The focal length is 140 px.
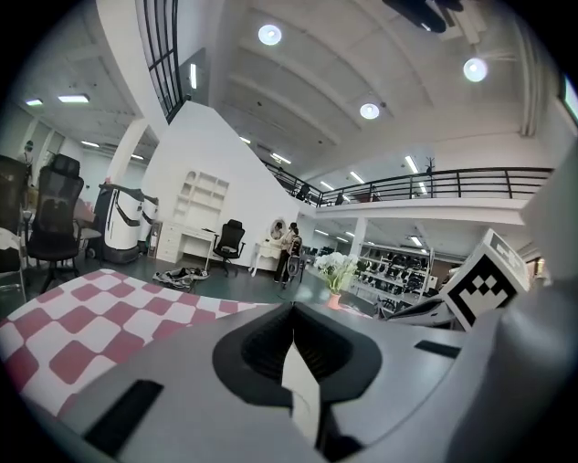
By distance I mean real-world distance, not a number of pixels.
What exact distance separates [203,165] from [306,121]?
484.9cm

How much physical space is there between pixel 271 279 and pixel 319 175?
19.821ft

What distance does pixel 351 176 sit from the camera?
6.890 meters

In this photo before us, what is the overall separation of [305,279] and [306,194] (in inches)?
143.71

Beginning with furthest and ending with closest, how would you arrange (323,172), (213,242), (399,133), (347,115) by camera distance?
(323,172) > (347,115) > (399,133) > (213,242)

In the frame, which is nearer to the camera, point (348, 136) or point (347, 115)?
point (347, 115)

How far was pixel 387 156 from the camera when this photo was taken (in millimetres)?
3915

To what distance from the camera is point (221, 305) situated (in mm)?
428

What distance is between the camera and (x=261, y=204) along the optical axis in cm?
345.4

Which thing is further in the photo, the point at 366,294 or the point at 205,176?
the point at 366,294

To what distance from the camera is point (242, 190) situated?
3.160m

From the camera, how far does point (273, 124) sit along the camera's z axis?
5.544 metres

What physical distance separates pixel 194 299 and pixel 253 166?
11.244ft

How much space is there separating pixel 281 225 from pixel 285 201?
0.682m

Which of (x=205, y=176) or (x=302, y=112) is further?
(x=302, y=112)

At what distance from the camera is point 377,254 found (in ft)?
12.685

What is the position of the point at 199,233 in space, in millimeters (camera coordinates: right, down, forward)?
(-1713, 30, 2383)

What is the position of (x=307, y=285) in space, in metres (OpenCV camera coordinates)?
(0.507, 1.504, 3.671)

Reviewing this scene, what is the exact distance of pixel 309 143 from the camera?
6.313 meters

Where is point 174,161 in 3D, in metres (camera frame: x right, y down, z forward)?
(-2.527, -1.569, 2.367)

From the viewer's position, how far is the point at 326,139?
18.827ft

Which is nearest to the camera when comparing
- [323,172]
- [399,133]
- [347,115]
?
[399,133]

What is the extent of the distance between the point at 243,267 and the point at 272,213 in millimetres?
1590
